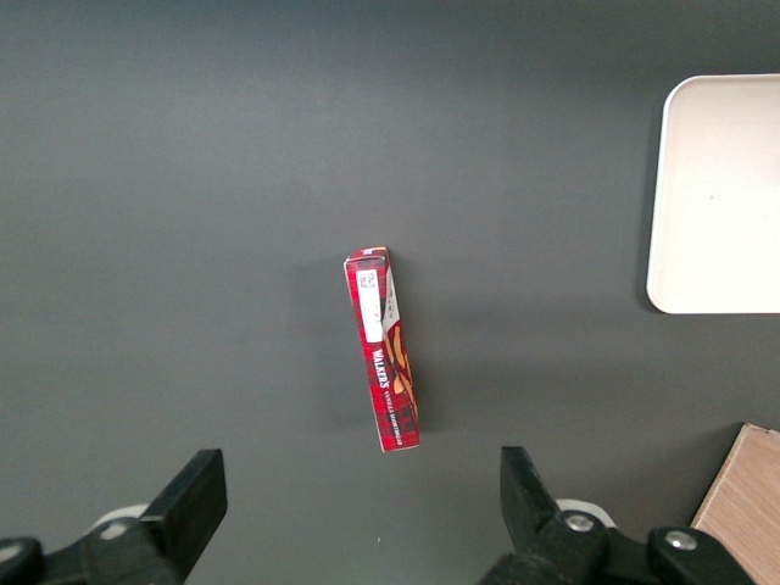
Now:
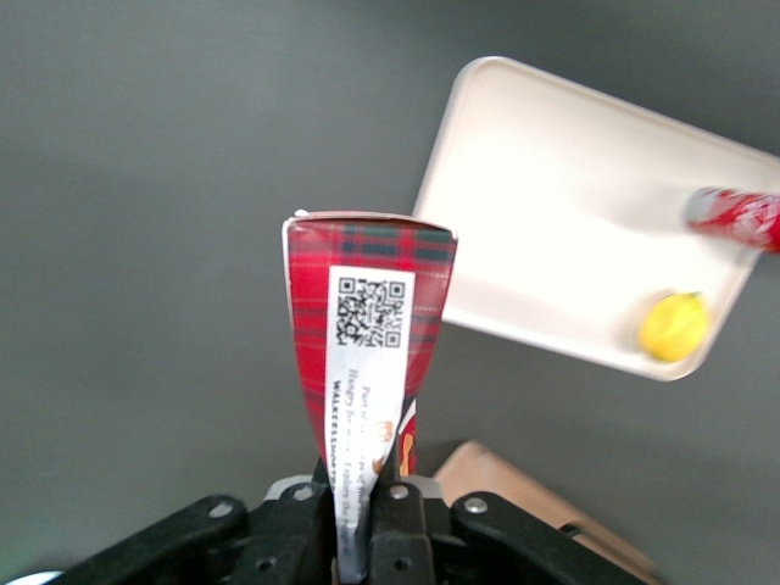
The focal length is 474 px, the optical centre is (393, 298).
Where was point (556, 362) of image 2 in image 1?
out of view
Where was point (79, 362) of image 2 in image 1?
hidden
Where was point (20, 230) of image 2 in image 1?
[324, 340]
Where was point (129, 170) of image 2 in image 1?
[400, 266]
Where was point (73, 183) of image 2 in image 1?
hidden
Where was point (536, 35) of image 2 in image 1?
[718, 48]
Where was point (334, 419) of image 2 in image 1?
moved
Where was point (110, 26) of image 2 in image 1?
[369, 161]
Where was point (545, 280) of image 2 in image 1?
out of view
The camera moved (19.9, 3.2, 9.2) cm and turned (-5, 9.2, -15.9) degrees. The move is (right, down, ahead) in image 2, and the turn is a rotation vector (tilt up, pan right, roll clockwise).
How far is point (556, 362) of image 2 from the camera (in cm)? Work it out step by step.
Same point in image 1: out of view, so can't triangulate
Depth: about 55.7 cm
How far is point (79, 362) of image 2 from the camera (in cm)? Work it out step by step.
Same point in image 1: hidden, so can't triangulate
Depth: about 52.4 cm
